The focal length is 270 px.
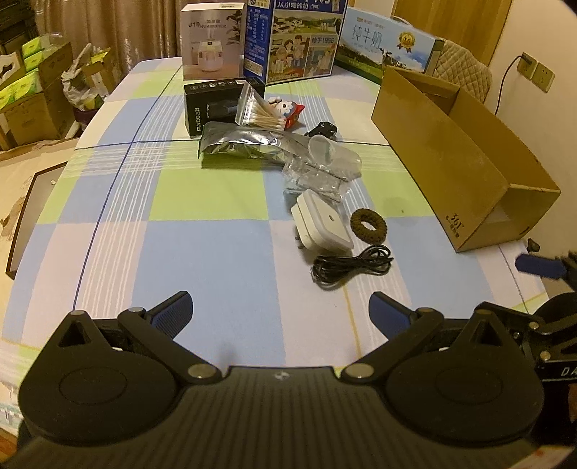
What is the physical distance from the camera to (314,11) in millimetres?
447

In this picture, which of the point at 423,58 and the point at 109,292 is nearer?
the point at 109,292

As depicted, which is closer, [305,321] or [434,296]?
[305,321]

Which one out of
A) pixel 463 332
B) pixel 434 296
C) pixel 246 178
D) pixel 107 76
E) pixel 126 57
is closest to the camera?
pixel 463 332

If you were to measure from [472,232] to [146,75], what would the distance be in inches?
30.24

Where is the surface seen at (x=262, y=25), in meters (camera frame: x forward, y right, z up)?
(0.438, -0.039, 0.419)

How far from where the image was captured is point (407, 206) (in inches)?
14.29

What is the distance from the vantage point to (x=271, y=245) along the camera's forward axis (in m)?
0.296

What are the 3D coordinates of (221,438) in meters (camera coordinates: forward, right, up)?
(0.039, -0.011, -0.040)

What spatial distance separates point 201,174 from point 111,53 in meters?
1.033

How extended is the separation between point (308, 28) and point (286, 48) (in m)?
0.076

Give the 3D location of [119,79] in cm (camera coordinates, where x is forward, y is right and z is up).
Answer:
(92.6, -74.1, 68.2)

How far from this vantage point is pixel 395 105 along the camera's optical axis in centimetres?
41.6

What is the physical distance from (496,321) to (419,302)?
8.69 inches

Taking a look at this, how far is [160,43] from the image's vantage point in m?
1.201

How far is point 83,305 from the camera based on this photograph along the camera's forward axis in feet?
0.719

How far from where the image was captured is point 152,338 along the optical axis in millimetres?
72

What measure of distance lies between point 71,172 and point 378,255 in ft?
1.538

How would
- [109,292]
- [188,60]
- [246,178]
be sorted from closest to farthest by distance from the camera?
1. [109,292]
2. [246,178]
3. [188,60]

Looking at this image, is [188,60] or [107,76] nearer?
[188,60]

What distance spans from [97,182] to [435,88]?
2.147ft

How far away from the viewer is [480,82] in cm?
71.2

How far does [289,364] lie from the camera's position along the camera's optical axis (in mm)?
220
